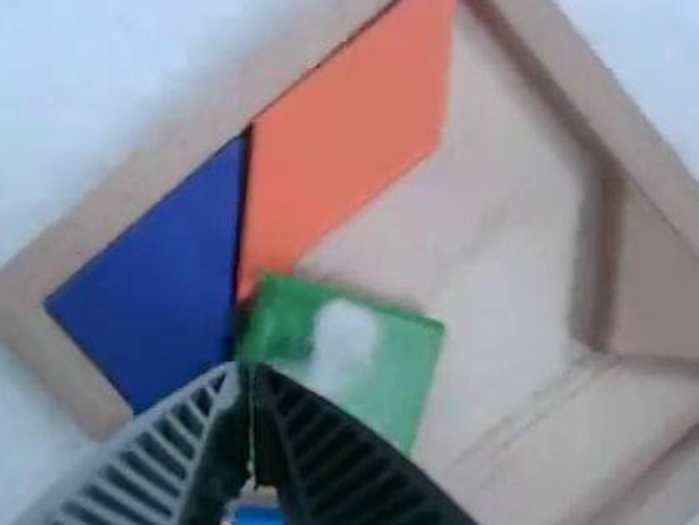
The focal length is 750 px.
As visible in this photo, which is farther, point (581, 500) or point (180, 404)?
point (581, 500)

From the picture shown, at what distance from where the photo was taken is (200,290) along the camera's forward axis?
5.52 inches

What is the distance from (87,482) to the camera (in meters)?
0.094

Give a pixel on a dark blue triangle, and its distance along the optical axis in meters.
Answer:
(160, 297), 0.139 meters

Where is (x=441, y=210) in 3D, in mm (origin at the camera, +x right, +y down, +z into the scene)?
(18, -10, 151)

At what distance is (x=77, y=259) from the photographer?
0.457 feet

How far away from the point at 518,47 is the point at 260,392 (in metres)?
0.084

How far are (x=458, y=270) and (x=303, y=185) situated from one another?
0.035m

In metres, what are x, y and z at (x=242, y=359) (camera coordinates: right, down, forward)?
(-0.020, 0.018, 0.141)

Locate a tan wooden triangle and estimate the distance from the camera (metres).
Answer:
(659, 297), 0.155 metres

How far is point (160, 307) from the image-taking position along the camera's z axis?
0.139m

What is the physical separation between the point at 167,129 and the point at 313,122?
2.8 centimetres

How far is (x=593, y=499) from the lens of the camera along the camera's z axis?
0.156 m

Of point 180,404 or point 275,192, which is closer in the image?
point 180,404

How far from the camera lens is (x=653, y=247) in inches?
6.06

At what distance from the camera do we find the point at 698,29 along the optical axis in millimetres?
158

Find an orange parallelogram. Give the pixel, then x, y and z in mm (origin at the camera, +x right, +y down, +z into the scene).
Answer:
(353, 130), at (1, -25, 144)

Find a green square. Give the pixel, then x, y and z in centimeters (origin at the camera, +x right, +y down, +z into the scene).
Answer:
(343, 355), at (-0.1, 1.8, 14.2)

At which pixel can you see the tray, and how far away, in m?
(628, 109), 0.152 m

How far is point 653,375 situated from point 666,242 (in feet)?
0.088

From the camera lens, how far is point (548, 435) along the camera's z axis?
15.4cm
